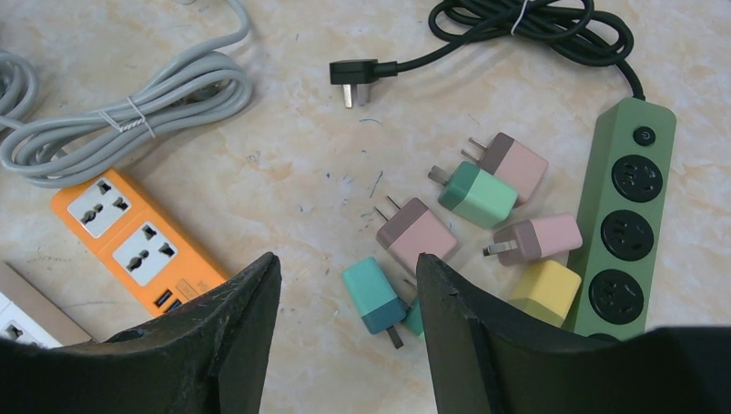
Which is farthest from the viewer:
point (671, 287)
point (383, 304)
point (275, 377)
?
point (671, 287)

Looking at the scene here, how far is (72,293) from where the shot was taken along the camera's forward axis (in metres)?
0.288

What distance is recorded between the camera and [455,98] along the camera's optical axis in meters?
0.334

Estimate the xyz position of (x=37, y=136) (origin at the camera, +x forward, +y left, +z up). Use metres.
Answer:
(0.263, 0.223, 0.048)

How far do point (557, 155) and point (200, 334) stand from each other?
320mm

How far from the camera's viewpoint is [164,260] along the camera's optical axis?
0.265 metres

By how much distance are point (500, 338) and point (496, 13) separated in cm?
33.3

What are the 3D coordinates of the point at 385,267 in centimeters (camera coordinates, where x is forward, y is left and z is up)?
(29.7, -1.5, -4.5)

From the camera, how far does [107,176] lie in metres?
0.278

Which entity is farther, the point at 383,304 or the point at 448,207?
the point at 448,207

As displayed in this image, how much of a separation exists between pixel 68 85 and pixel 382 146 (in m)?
0.274

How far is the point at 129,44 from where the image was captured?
0.342 m

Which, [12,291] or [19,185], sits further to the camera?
[19,185]

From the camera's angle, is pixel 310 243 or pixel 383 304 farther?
pixel 310 243

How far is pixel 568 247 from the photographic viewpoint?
26.4cm

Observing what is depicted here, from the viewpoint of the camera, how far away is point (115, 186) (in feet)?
0.906

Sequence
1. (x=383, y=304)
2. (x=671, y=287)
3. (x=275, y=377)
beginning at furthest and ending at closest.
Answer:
(x=671, y=287), (x=275, y=377), (x=383, y=304)

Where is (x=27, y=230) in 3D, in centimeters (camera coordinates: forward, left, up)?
(29.9, 26.2, -1.8)

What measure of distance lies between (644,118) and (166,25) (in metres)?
0.406

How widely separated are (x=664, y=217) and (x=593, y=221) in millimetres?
78

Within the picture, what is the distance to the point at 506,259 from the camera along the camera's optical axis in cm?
28.5

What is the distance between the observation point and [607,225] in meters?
0.278
